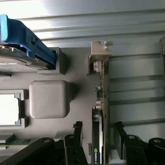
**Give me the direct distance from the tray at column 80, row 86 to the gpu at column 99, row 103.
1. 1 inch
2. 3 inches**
2

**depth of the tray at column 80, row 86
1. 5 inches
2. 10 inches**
2

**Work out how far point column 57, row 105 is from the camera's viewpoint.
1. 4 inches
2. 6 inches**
1

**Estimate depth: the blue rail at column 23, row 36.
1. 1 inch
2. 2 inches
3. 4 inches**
3

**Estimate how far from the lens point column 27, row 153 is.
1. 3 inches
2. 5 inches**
1

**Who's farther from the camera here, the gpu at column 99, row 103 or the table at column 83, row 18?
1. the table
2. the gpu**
1

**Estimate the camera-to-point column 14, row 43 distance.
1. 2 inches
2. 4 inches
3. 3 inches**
2

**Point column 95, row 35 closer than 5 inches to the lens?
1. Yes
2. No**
2

